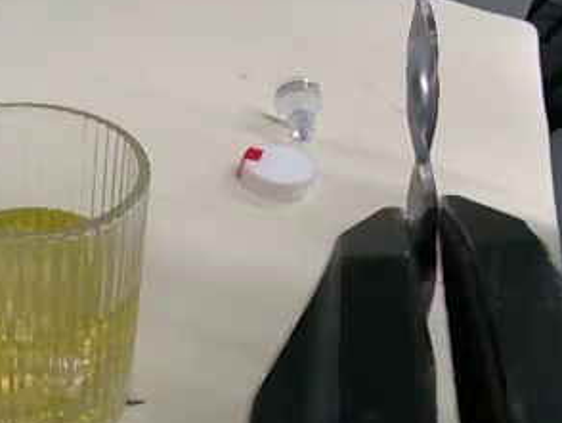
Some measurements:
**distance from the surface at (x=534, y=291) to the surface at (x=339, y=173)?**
13.7 in

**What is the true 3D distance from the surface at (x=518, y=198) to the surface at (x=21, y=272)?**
11.8 in

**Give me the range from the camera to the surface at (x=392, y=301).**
2.8 in

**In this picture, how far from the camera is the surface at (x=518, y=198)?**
16.8 in

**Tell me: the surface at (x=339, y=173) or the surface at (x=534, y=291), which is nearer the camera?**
the surface at (x=534, y=291)

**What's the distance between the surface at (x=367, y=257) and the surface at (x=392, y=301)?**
0.3 in

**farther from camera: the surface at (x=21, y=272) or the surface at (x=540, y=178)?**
the surface at (x=540, y=178)

